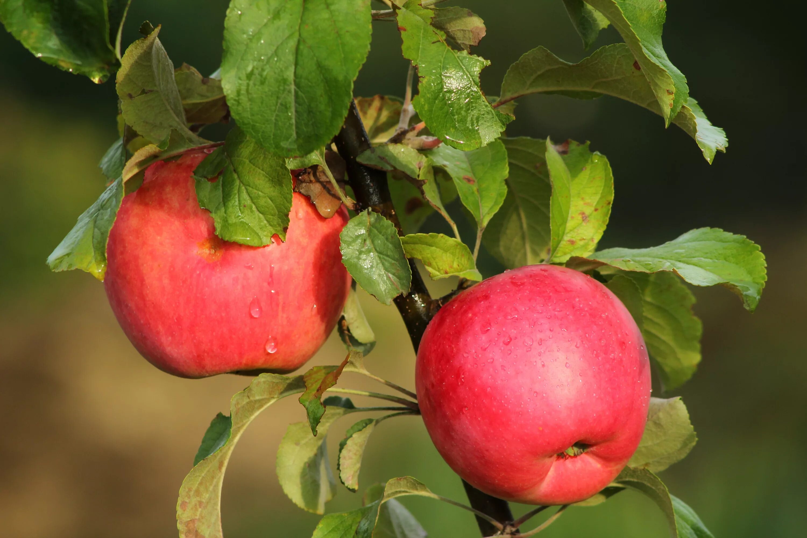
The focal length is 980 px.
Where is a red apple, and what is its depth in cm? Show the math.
Pixel: (220, 280)
Opposite edges: (106, 249), (339, 314)
Span in pixels = √((339 − 106)² + (314 − 249)²) = 242 px
Physical span ≈ 7.4 cm
Distance from the camera = focal length × physical span / span in pixels = 980 × 7.4 / 242 = 30.0 cm
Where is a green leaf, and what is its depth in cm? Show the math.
Pixel: (604, 81)
Opposite edges: (513, 64), (725, 133)
Span in pixels = √((725 − 513)² + (133 − 64)²) = 223 px
Physical span ≈ 6.8 cm
Distance from the camera = focal length × physical span / span in pixels = 980 × 6.8 / 223 = 29.9 cm
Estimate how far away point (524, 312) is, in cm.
28.2
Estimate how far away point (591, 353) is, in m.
0.278
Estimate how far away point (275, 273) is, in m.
0.297
